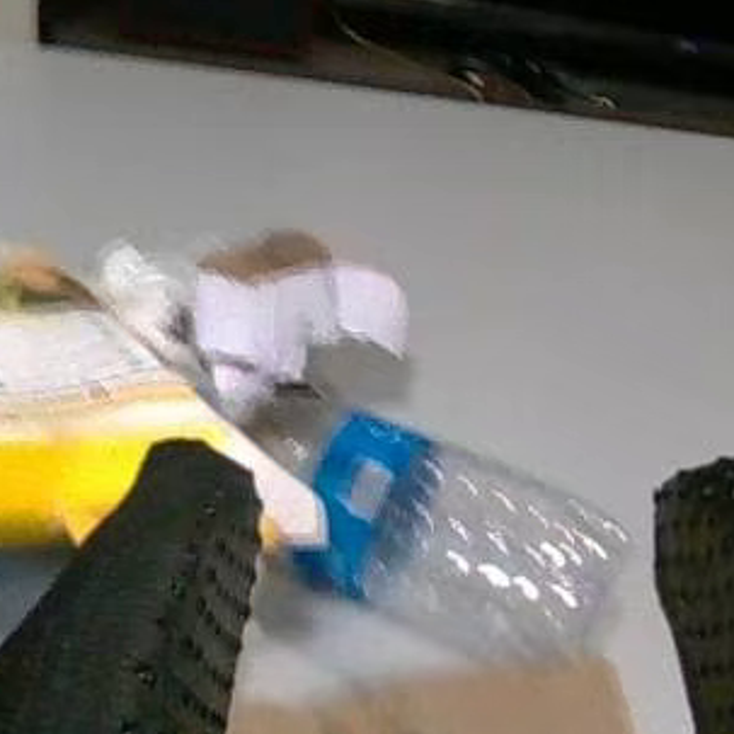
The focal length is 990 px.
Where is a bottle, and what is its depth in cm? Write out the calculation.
Position in the image: (451, 541)
Edges: (390, 616), (462, 449)
Apparent span = sqrt((462 - 390)**2 + (616 - 449)**2) = 182 px
Real span ~ 5.3 cm
Depth = focal length * real span / apparent span = 990 * 5.3 / 182 = 28.8 cm
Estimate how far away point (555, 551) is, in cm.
26.9
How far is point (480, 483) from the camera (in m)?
0.285
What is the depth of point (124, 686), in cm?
6.4
